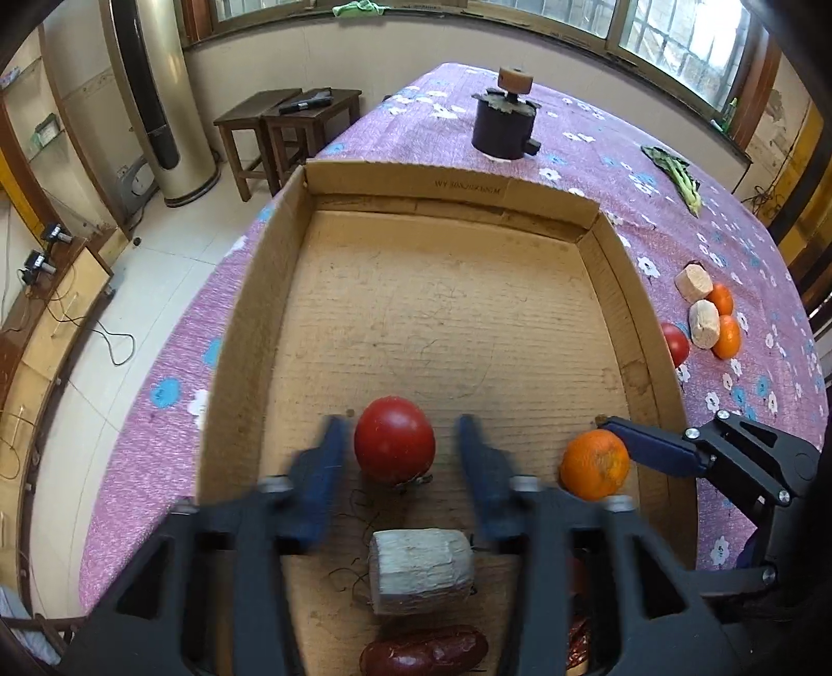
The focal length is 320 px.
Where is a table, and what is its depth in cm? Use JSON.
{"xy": [598, 156], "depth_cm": 30.0}
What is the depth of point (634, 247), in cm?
21.8
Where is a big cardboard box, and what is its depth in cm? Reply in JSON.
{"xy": [250, 333], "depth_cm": 12.4}
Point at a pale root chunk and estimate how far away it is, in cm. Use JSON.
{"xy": [421, 570], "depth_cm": 7.6}
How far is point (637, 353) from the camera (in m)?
0.15
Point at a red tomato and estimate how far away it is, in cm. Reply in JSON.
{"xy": [394, 440], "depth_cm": 10.1}
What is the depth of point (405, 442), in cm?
10.1
